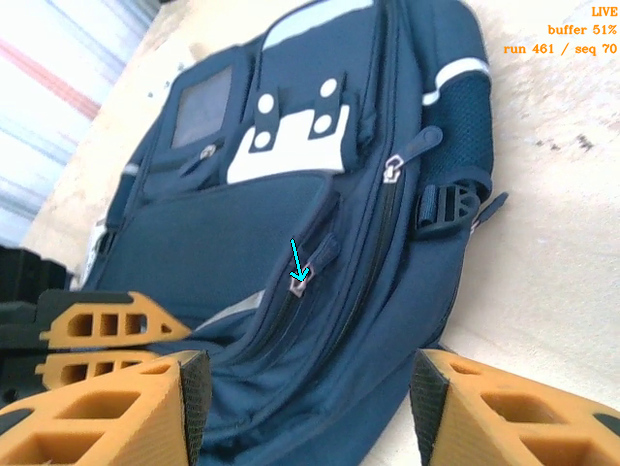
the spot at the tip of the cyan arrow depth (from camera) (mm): 194
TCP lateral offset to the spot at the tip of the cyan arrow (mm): left: 5
